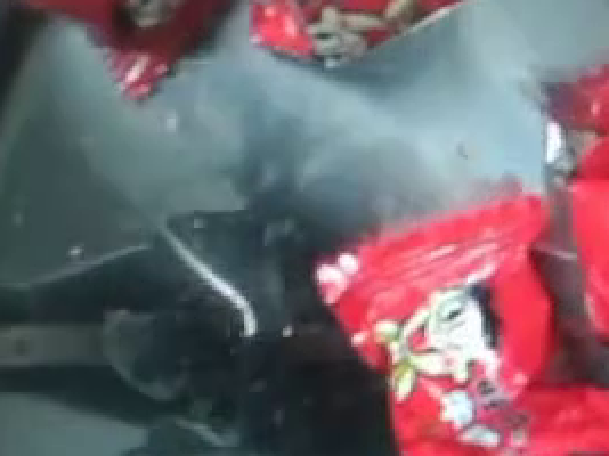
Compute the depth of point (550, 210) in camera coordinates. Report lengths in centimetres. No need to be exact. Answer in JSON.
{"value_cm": 14}
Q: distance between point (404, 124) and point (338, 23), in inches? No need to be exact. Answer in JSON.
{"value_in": 1}
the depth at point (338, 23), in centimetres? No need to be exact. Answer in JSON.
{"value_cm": 12}
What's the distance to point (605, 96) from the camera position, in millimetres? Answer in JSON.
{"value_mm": 130}
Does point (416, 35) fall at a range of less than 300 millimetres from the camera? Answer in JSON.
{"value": true}
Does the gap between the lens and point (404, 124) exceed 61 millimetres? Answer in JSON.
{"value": true}
